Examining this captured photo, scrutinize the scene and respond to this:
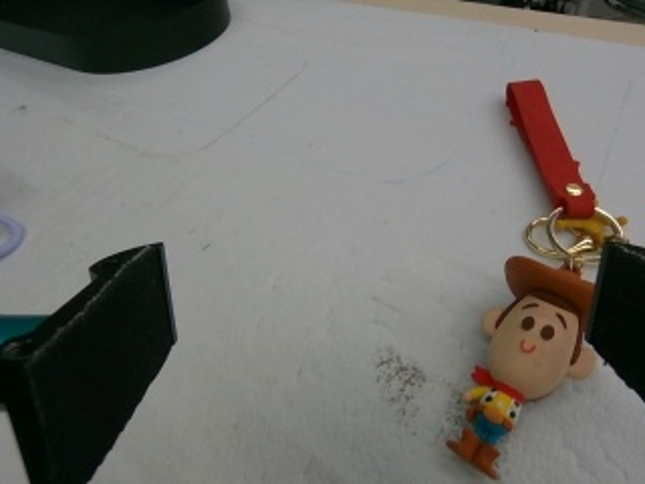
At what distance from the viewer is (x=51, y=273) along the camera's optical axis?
0.206 meters

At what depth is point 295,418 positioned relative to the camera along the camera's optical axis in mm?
149

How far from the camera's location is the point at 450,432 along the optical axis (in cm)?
14.1

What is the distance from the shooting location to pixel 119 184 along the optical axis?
24.6 cm

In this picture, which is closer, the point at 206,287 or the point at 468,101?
the point at 206,287

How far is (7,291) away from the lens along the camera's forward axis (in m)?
0.202

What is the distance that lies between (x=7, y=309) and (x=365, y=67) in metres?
0.254

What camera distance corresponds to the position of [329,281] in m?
0.186

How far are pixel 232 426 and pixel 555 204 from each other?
0.536 feet

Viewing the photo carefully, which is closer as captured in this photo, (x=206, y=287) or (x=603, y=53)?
(x=206, y=287)

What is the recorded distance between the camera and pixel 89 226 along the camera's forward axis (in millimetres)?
225

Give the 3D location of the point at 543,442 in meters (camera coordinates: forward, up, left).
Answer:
(0.135, -0.063, -0.069)

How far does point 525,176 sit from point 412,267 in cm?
8.3

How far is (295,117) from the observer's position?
0.272m

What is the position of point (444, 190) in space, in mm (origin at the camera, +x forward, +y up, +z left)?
(216, 26, -61)

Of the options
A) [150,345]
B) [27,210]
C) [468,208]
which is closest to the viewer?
[150,345]

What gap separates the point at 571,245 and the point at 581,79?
14.6 cm

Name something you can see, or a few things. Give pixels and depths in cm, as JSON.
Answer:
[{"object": "small dark stain", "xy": [398, 376], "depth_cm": 15.5}]
